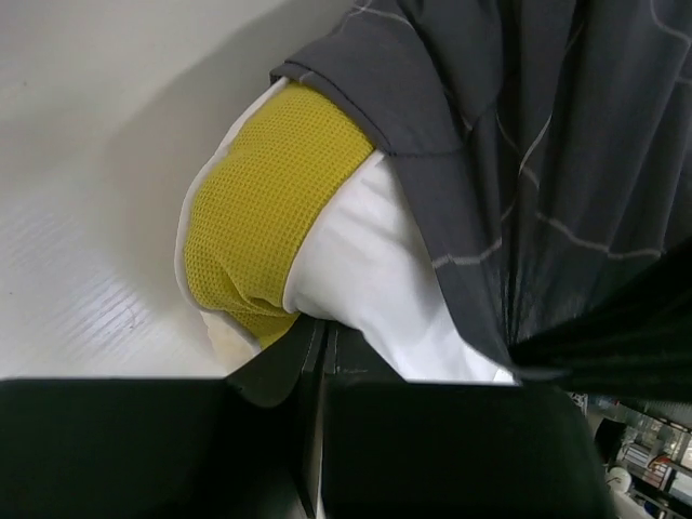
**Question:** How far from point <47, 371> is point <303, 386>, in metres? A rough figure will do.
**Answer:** I'd say 0.16 m.

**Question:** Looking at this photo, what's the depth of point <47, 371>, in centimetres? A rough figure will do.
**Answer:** It's roughly 18 cm from the lens.

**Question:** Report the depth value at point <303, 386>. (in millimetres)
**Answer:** About 78 mm.

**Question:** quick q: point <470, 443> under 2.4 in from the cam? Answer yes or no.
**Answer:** Yes

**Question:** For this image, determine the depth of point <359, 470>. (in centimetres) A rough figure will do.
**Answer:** Point <359, 470> sits about 3 cm away.

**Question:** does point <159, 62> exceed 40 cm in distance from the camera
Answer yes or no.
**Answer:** No

